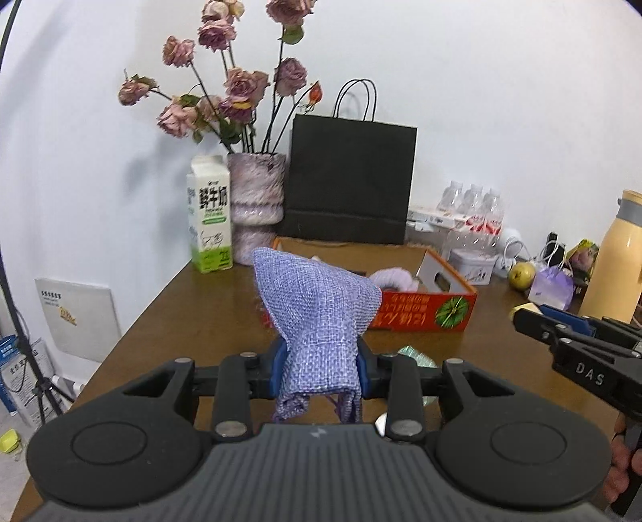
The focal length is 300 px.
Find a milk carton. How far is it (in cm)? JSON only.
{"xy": [208, 180], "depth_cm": 53.1}
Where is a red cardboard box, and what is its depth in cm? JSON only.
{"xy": [442, 303], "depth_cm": 42.6}
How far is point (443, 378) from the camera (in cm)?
9.4
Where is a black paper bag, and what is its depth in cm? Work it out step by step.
Location: (348, 180)
Endpoints: (288, 173), (409, 189)
Size in the image = sqrt((409 - 288)^2 + (189 - 173)^2) = 122 px
True size ≈ 25.2 cm
Distance from the camera = focal length * true size / size in the image = 300 * 25.2 / 122 = 62.0 cm
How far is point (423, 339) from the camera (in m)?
0.429
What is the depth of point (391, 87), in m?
0.616
